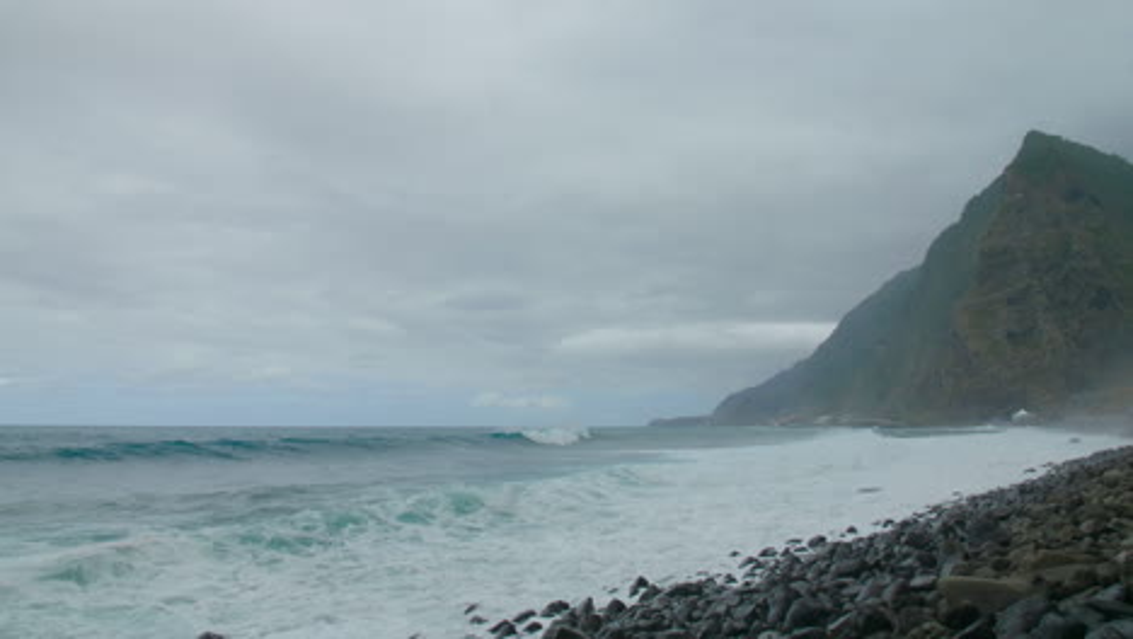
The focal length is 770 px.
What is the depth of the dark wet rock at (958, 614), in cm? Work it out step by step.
Endpoints: (941, 615), (981, 615)
Actual span ≈ 29.1 cm
Span in pixels = 981 − 941 = 40 px
Depth = focal length × actual span ÷ span in pixels = 770 × 29.1 ÷ 40 = 560.2 cm
